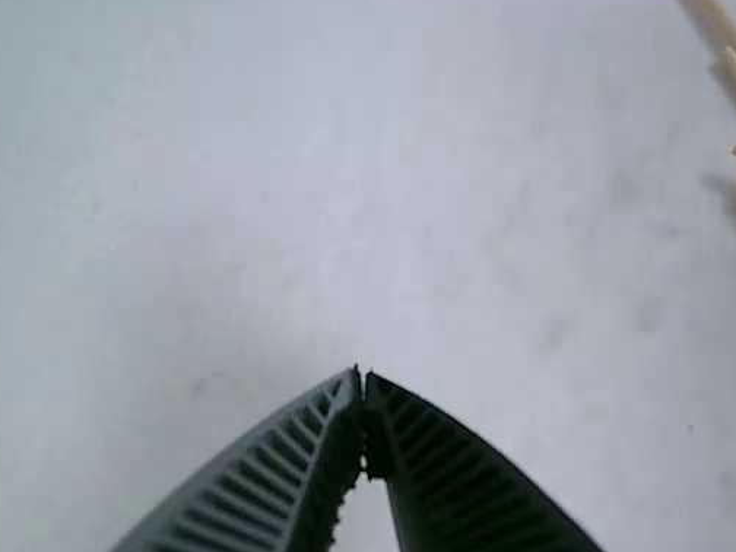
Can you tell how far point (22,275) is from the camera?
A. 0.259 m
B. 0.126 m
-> A
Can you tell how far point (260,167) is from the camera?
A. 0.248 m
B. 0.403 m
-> A
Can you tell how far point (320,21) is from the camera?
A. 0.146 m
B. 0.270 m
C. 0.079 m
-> B
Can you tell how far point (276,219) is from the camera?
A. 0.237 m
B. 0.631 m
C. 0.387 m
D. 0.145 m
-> A
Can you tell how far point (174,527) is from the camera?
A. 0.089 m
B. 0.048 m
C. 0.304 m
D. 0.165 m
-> A
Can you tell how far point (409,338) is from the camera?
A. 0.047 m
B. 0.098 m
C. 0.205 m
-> C
